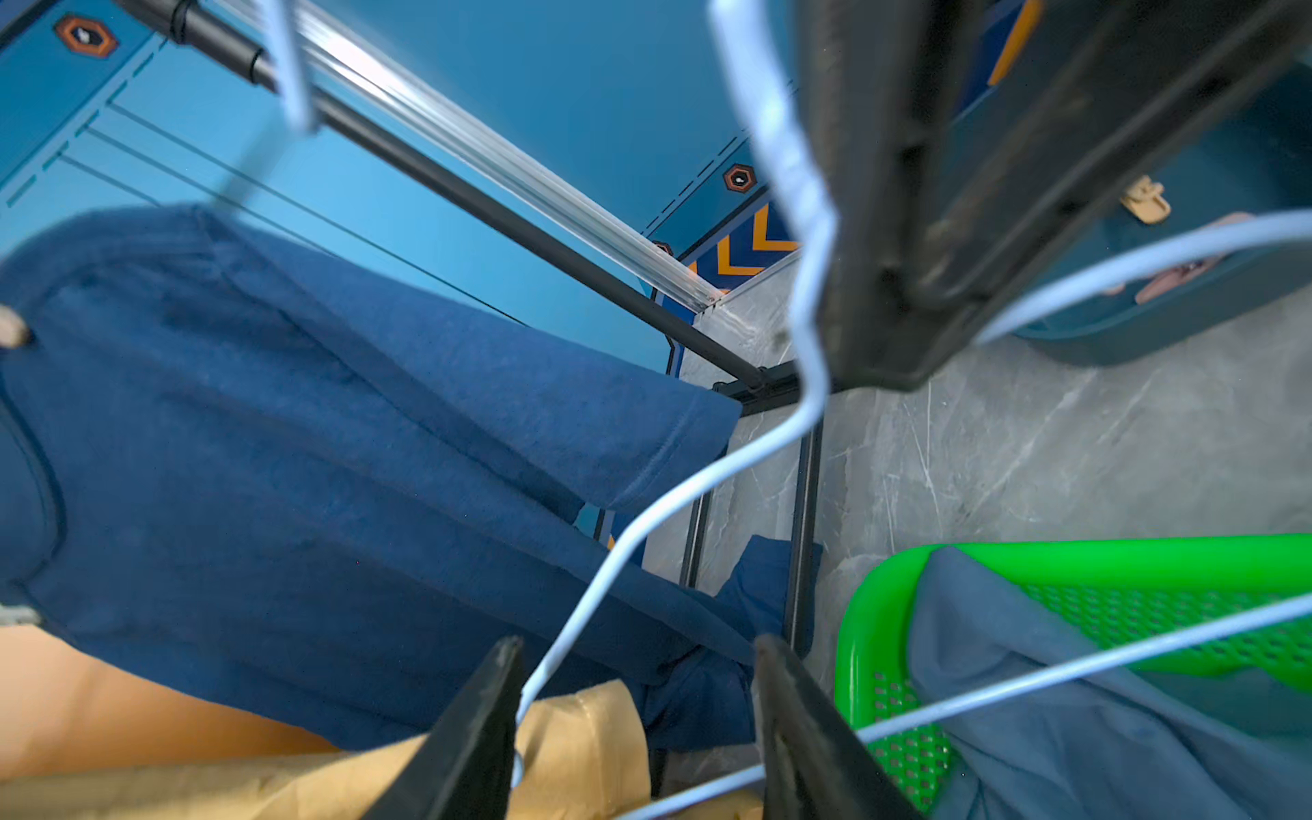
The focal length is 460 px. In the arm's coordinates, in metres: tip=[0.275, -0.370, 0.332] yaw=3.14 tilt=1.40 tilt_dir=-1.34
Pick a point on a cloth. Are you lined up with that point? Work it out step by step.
Cloth: pixel (1095, 747)
Going straight down, the gripper lands at: (1121, 794)
Offset right in the picture ≈ 0.003 m
Offset up in the picture ≈ 0.014 m
Picture right, in the arm's axes = (cos(yaw), sin(yaw)) = (cos(3.14), sin(3.14)) = (-1.000, 0.002)
Picture up, in the arm's axes = (-sin(yaw), cos(yaw)) = (-0.002, -1.000)
Move = offset right × picture right + offset up × picture up = 0.003 × (-1.000, 0.002) + 0.014 × (-0.002, -1.000) = (-0.003, -0.014) m
Goal = tip + move = (0.275, -0.370) + (-0.003, -0.014) = (0.272, -0.384) m
Length of the move = √((-0.003)² + (-0.014)²) = 0.014 m
Lined up (within 0.02 m)? 0.014 < 0.02, so yes
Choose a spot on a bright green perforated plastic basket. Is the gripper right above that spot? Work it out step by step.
Bright green perforated plastic basket: pixel (1131, 590)
Going straight down, the gripper lands at: (1121, 794)
Offset right in the picture ≈ 0.051 m
Offset up in the picture ≈ 0.057 m
Picture right, in the arm's axes = (cos(yaw), sin(yaw)) = (cos(3.14), sin(3.14)) = (-1.000, 0.002)
Picture up, in the arm's axes = (-sin(yaw), cos(yaw)) = (-0.002, -1.000)
Move = offset right × picture right + offset up × picture up = 0.051 × (-1.000, 0.002) + 0.057 × (-0.002, -1.000) = (-0.051, -0.057) m
Goal = tip + move = (0.275, -0.370) + (-0.051, -0.057) = (0.224, -0.427) m
Length of the move = √((-0.051)² + (-0.057)²) = 0.076 m
Lined up (within 0.02 m)? 0.076 ≥ 0.02, so no
